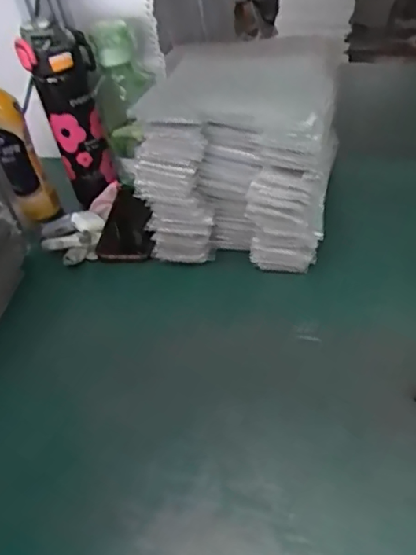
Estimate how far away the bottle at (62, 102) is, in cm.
79.2
